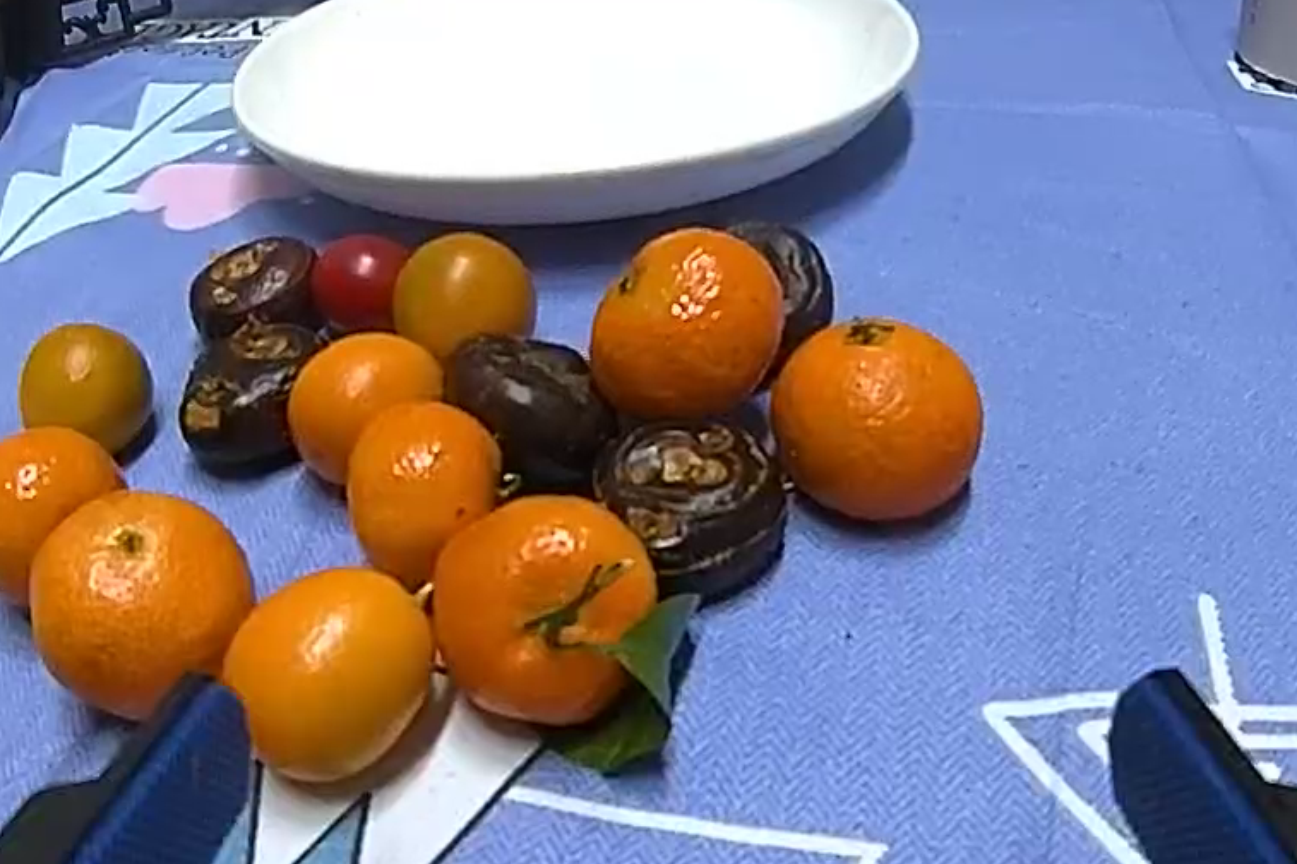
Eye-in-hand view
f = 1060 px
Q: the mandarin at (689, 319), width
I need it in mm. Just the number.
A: 41
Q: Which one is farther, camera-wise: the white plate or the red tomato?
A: white plate
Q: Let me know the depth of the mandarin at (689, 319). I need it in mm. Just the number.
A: 219
